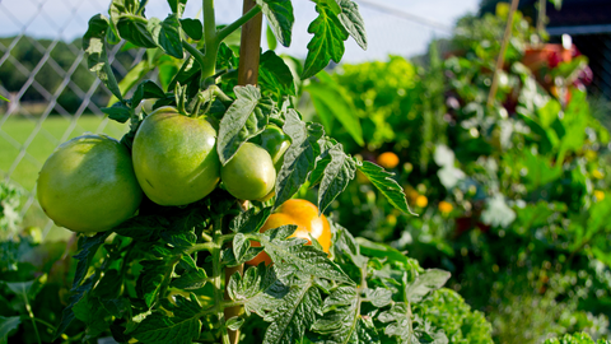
Input: Please compute the straight-line distance between the serrated green leaf at x=299, y=255 and the green stem at x=237, y=23. (Unit: cm)
Output: Approx. 17.9 centimeters.
Input: What distance is the serrated green leaf at x=299, y=255 from the camera at in cm?
Output: Approx. 41.8 centimeters.
Input: Straight-line distance, the cluster of green tomatoes at x=152, y=171 to the point at x=164, y=153 in cm?
Output: Approx. 1.5 centimeters.
Input: Camera distance of the green stem at x=237, y=23 in cm?
Output: Approx. 42.1 centimeters.
Input: Given 60 centimeters, is the tomato leaf at x=297, y=156 nearer the camera than that? Return a boolean.
Output: True
Input: Need depth of the point at x=164, y=153 from the camera. (Unit: cm)
Output: Approx. 37.8 centimeters.
